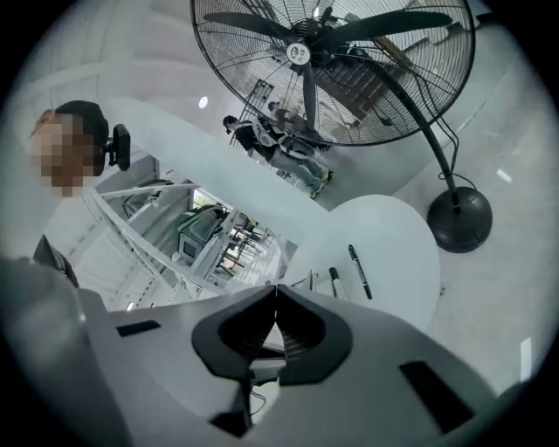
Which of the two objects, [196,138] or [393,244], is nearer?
[393,244]

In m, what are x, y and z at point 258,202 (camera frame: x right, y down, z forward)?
(-0.109, -0.100, 0.712)

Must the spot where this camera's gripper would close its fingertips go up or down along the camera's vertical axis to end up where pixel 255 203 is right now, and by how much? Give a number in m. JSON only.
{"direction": "up", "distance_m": 0.150}

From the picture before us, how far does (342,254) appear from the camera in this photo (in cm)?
32.1

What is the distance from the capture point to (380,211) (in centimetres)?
27.6

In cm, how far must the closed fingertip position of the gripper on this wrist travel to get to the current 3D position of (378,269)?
23.0

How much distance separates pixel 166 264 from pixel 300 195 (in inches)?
31.03

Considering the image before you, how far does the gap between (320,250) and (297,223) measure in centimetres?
33.8

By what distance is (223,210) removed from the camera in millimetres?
858

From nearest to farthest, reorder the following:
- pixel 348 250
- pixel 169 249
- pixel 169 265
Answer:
pixel 348 250
pixel 169 265
pixel 169 249

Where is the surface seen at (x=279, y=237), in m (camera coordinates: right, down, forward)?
(0.001, 0.115, 0.896)

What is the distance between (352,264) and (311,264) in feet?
0.537

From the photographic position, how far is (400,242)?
0.196 m

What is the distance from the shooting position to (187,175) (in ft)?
2.253

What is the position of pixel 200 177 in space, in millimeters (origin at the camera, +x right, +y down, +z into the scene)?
(-455, -253, 680)

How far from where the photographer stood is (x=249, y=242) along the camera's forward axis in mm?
3633

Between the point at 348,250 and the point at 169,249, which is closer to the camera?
the point at 348,250

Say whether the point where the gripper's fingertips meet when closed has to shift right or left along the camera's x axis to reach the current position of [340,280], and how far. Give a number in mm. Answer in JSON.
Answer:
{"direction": "right", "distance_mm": 153}

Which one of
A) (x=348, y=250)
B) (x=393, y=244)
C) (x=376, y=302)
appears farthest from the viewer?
(x=348, y=250)

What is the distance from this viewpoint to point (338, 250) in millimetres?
345

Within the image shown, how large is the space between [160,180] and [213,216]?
51.4 cm

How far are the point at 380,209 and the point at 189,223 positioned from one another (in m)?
0.821

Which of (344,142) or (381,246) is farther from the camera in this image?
(344,142)

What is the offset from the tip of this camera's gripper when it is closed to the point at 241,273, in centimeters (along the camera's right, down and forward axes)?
(-45.7, 60.1, 143.6)

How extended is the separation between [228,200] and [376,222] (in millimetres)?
719

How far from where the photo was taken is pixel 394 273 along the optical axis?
0.585ft

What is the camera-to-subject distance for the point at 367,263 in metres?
0.242
